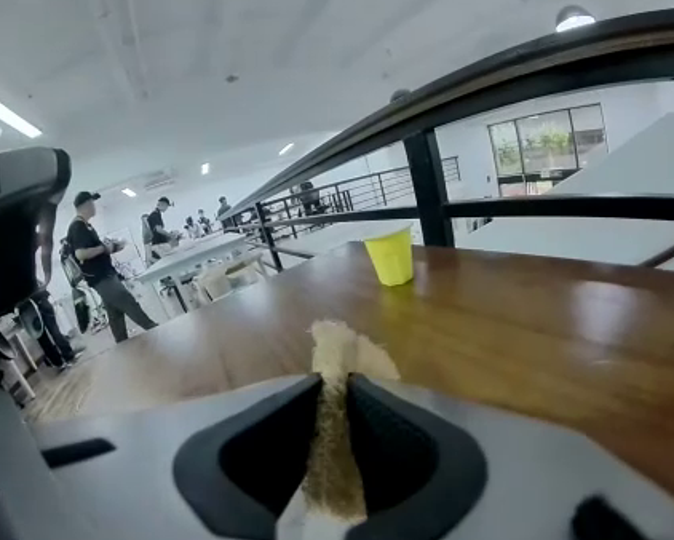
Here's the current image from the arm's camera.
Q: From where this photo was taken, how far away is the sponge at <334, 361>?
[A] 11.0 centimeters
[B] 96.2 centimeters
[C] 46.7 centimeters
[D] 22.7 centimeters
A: A
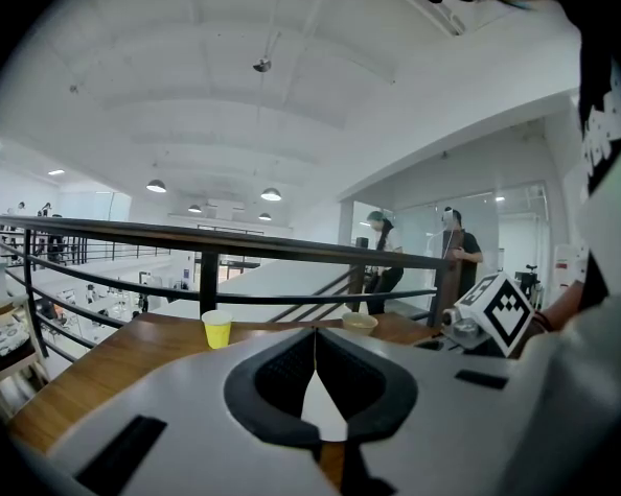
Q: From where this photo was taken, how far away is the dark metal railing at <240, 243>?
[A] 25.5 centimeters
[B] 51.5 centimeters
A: B
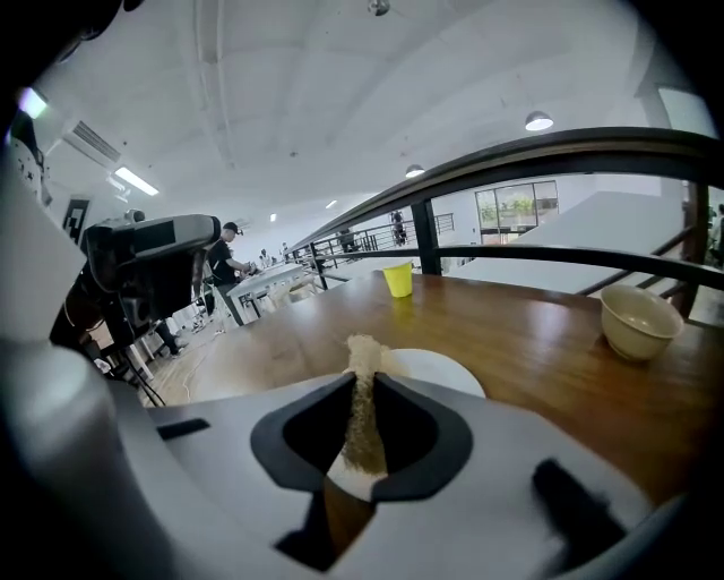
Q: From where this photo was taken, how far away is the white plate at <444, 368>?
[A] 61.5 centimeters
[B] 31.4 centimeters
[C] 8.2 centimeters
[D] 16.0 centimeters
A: D
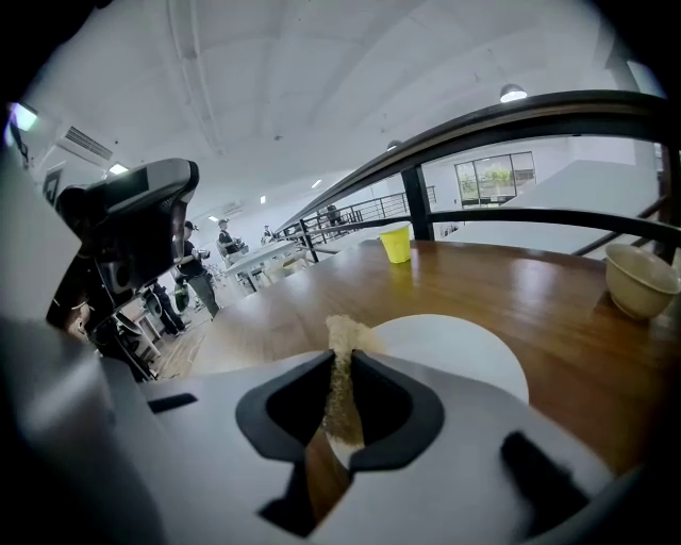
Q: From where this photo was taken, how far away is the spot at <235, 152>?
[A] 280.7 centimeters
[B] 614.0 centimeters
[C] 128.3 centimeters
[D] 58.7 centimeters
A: A
